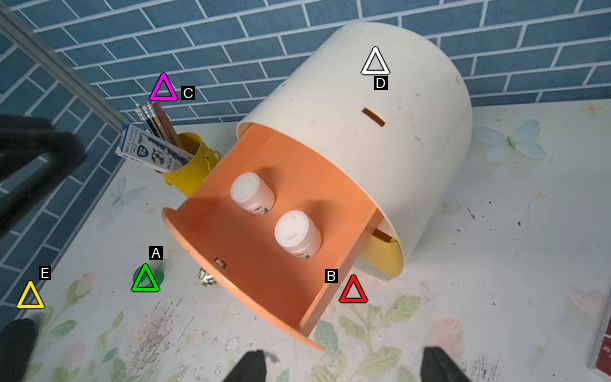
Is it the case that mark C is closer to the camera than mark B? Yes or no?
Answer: no
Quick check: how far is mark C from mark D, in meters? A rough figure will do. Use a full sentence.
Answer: In the real scene, mark C and mark D are separated by 0.61 m, point to point.
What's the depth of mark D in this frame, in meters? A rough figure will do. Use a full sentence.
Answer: From where the picture was taken, mark D is about 0.26 m away.
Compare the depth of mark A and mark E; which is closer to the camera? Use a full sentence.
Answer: Weighing mark A against mark E for camera distance, the nearer is mark A.
